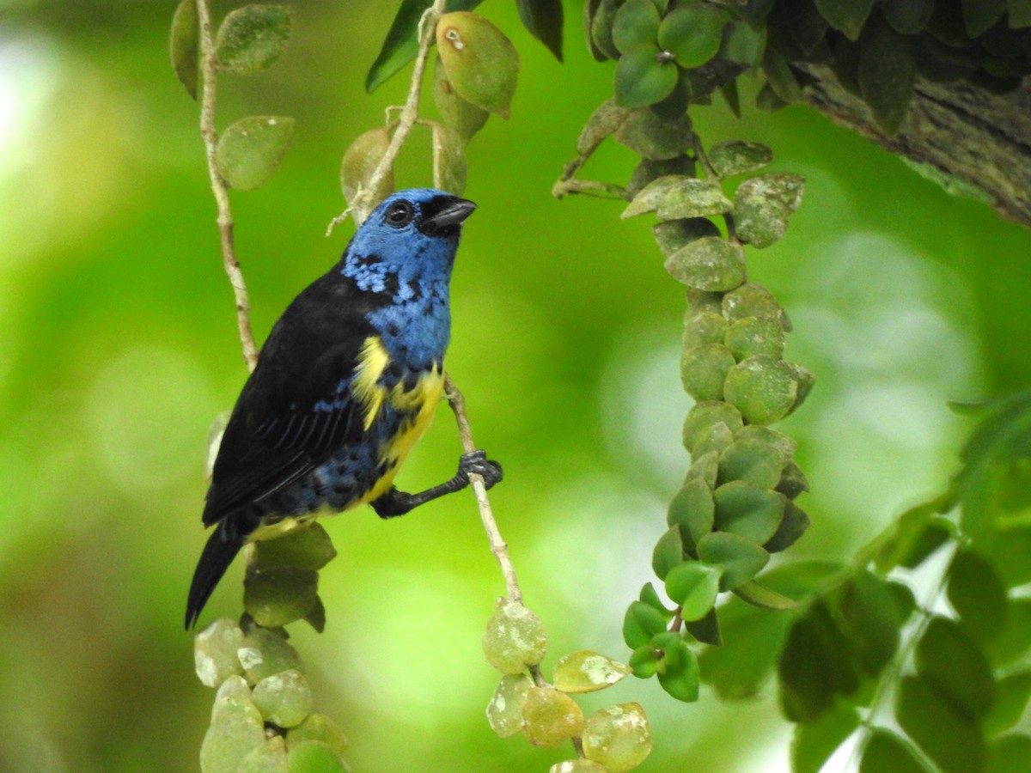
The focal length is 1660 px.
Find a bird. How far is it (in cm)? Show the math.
Pixel: (344, 388)
Edges: (192, 627), (454, 197)
Size in the image = √((454 - 192)² + (627 - 197)²) = 504 px
Actual size ≈ 13.0 cm
Depth = focal length × actual size / size in the image = 1660 × 13.0 / 504 = 42.8 cm
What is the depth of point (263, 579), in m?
0.37
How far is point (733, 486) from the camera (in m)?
0.33
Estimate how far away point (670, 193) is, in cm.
35.4
